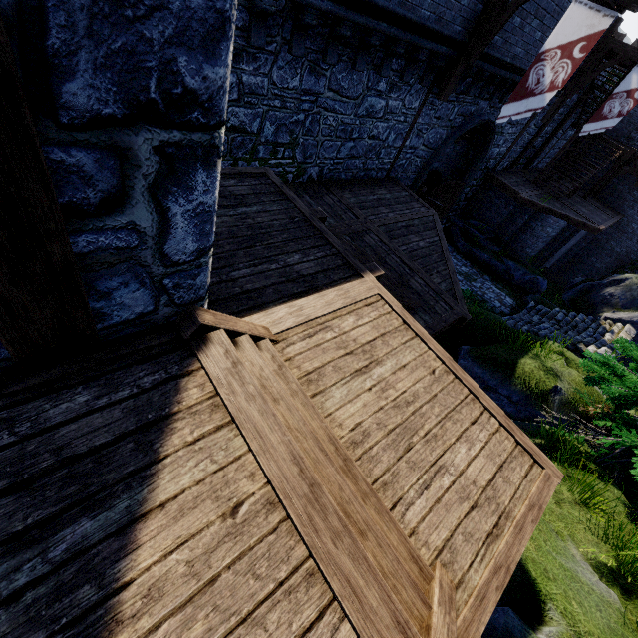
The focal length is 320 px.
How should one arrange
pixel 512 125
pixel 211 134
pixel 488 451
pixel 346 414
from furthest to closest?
1. pixel 512 125
2. pixel 488 451
3. pixel 346 414
4. pixel 211 134

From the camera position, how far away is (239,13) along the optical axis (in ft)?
19.5

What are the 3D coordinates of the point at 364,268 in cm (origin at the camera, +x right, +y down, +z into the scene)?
(66, -73, 462)

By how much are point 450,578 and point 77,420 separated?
2.85m

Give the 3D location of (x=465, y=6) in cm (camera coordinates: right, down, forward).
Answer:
(376, -805, 822)

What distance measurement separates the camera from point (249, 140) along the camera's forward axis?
7945 mm

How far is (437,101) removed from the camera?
11.1m

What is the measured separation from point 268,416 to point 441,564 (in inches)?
71.8

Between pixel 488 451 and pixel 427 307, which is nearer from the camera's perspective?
pixel 488 451

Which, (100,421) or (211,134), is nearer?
(211,134)

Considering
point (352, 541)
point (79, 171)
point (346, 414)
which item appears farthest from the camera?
point (346, 414)

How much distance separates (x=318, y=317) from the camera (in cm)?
373

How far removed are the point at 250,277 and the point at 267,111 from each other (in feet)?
19.5

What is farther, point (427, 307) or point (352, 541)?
point (427, 307)

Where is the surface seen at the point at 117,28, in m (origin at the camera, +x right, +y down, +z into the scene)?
(-0.71, -1.02, 1.12)

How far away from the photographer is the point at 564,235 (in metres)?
18.6

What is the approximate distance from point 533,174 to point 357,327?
2412cm

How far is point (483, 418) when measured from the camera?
359 cm

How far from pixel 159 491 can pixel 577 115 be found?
2832 cm

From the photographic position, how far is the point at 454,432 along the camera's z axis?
3332 mm

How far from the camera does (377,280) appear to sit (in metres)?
4.84

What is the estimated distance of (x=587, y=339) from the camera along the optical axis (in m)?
12.7

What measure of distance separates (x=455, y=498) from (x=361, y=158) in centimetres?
1072
